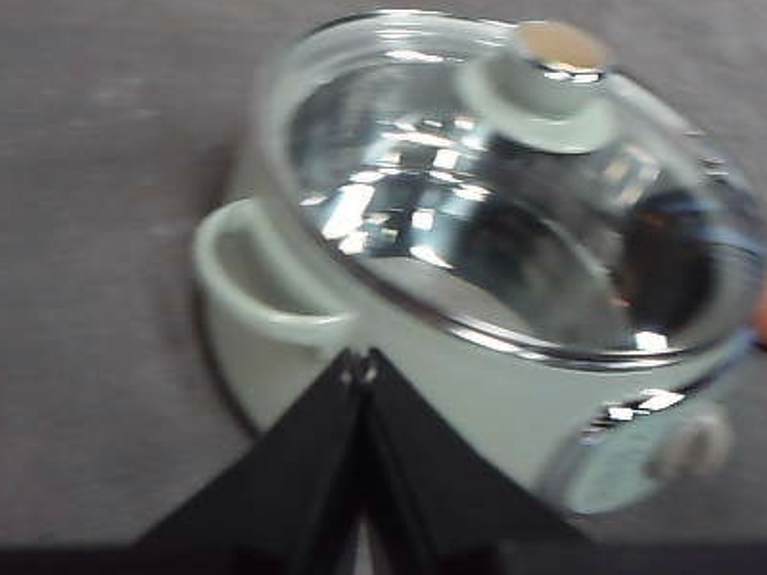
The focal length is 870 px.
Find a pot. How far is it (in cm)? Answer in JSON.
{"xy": [466, 200], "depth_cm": 49.6}
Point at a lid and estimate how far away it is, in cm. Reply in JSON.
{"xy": [428, 186], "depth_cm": 49.3}
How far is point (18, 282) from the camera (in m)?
0.450
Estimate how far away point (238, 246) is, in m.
0.350
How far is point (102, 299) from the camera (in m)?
0.455
